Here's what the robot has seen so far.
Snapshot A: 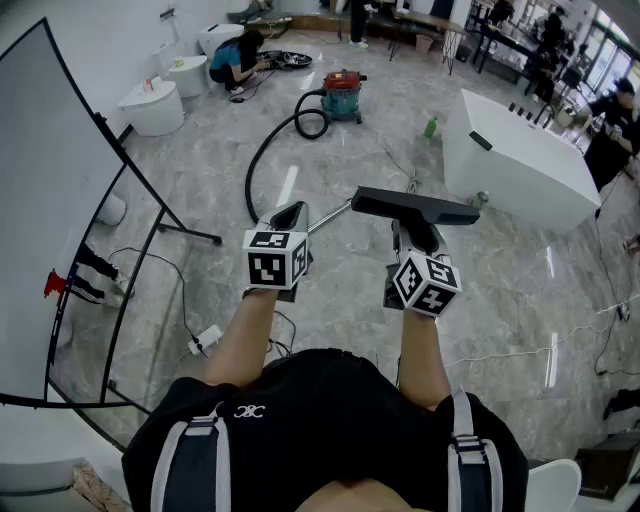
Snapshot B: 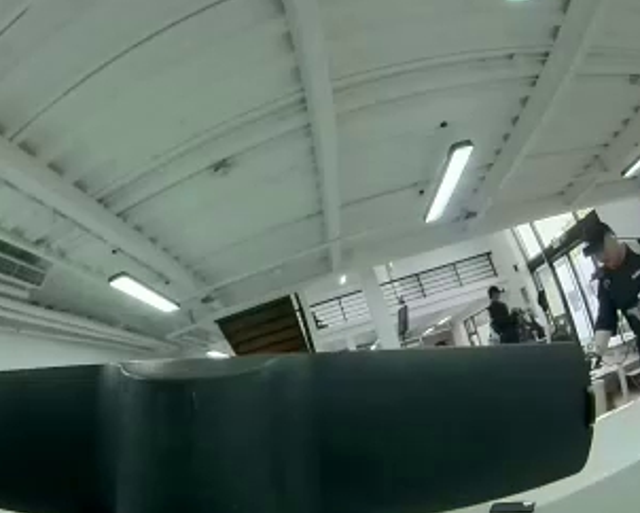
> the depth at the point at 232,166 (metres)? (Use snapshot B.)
~2.41 metres
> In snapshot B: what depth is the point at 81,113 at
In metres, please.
~1.48 metres
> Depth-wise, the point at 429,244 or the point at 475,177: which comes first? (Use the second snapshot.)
the point at 475,177
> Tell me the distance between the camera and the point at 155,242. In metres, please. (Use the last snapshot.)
~2.79 metres
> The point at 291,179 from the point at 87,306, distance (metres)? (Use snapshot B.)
~2.71 metres
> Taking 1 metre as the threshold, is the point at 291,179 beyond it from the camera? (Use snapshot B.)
yes
